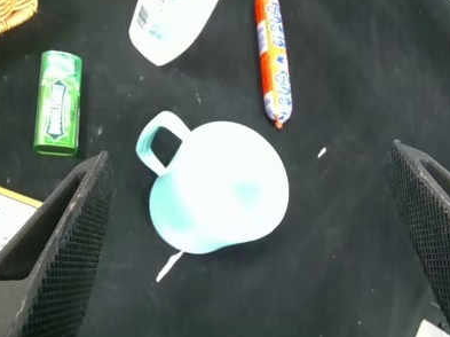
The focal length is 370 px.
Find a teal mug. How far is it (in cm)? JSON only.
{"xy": [216, 197], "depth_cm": 22.4}
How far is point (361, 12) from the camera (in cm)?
51.7
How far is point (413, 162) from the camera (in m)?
0.11
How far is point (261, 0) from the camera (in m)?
0.41
